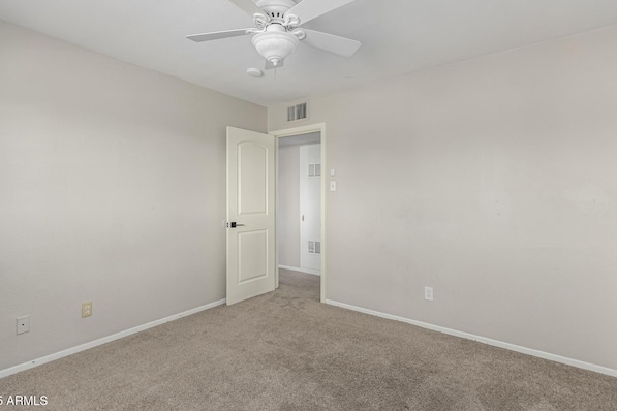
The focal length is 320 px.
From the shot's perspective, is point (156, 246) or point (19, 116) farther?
point (156, 246)

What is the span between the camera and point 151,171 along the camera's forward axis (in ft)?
10.1

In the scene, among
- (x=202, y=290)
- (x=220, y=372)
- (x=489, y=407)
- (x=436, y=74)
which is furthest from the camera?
(x=202, y=290)

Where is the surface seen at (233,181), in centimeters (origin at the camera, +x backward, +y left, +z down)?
(-374, 88, -28)

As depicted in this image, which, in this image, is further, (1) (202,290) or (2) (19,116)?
(1) (202,290)

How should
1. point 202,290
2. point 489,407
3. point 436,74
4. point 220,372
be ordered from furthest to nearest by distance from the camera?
point 202,290, point 436,74, point 220,372, point 489,407

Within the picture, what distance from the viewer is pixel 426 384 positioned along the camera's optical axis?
217 cm

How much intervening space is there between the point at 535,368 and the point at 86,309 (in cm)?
348

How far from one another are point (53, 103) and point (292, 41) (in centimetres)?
197

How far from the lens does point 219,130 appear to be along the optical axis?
373 cm

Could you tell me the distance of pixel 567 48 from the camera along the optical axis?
242 cm

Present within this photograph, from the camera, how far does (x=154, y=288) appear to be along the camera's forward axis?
313 centimetres

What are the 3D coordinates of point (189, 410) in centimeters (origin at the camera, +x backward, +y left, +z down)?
(-190, 69, 119)

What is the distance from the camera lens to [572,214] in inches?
95.5

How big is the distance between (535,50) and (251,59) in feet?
7.53

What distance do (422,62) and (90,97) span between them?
9.39 feet

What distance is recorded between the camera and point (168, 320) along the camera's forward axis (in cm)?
324

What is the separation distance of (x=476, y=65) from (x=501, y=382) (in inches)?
97.4

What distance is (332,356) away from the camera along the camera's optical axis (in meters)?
2.53

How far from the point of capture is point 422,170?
10.2 feet

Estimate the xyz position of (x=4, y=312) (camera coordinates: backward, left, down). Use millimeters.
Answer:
(-2243, 2116, 744)

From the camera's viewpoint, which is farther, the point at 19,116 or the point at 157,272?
the point at 157,272

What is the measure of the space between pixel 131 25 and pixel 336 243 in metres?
2.74
